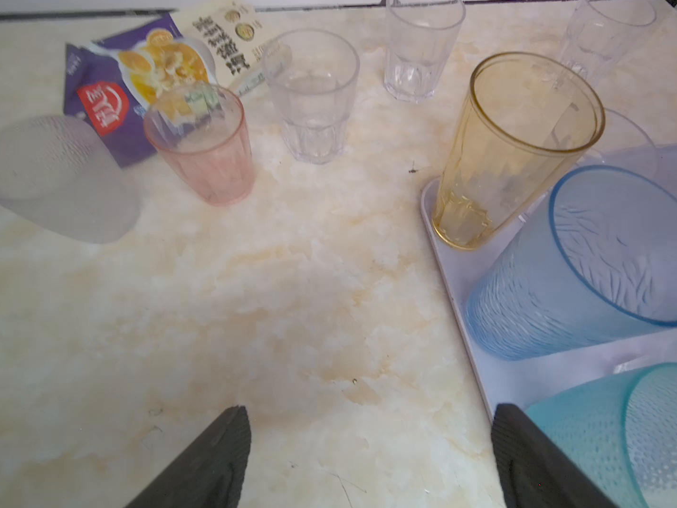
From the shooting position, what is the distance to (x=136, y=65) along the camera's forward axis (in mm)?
376

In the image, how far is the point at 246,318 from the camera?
271 millimetres

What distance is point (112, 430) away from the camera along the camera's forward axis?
0.786ft

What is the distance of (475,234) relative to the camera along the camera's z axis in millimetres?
258

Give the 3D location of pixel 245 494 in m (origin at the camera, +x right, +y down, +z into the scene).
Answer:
(-0.060, 0.148, 0.223)

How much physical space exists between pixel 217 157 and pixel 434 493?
27.5cm

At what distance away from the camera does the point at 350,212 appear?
314mm

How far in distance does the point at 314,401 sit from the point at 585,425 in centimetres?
17.0

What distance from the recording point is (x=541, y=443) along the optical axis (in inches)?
2.86

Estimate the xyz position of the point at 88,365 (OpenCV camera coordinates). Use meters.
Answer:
(-0.182, 0.076, 0.258)

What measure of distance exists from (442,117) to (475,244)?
17.5cm

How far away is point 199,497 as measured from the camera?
7.6cm

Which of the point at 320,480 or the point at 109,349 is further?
the point at 109,349

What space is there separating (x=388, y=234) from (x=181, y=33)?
35.4cm

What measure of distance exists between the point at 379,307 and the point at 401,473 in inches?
4.45

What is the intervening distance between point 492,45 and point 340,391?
477 millimetres

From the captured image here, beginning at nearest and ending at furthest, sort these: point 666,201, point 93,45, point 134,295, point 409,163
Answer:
1. point 666,201
2. point 134,295
3. point 409,163
4. point 93,45

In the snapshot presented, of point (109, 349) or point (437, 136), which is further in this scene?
point (437, 136)

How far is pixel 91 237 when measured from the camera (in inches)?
11.15

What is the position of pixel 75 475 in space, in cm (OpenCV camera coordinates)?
(-16.8, 13.4, 22.9)

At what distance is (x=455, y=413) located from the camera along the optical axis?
24.0 cm

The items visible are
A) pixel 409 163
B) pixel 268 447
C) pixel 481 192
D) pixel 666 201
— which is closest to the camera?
pixel 666 201

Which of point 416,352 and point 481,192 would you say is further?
point 416,352
